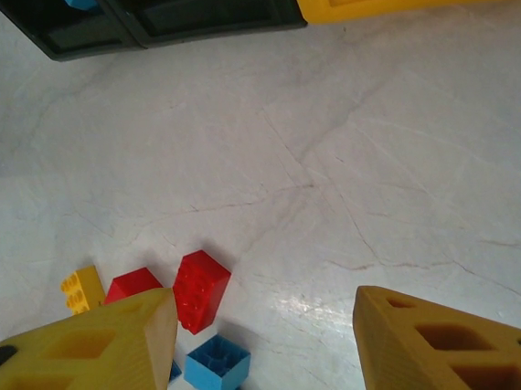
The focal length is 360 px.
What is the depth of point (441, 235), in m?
0.175
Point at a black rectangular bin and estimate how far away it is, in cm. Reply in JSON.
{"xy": [164, 6], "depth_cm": 20.8}
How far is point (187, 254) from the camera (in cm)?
25.5
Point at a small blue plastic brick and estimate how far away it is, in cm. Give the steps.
Position in the image: (218, 366)
Edges: (186, 362), (249, 362)
Apparent size = 249 - 186 = 63 px
Real size ≈ 4.3 cm
Depth = focal length × real size / apparent size = 360 × 4.3 / 63 = 24.6 cm
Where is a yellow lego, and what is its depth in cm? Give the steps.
Position in the image: (82, 289)
Edges: (66, 295), (100, 284)
Apparent size = √((100 - 66)² + (295 - 284)²) = 36 px
Real size ≈ 3.6 cm
Depth = focal length × real size / apparent size = 360 × 3.6 / 36 = 36.0 cm
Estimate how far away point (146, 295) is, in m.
0.085
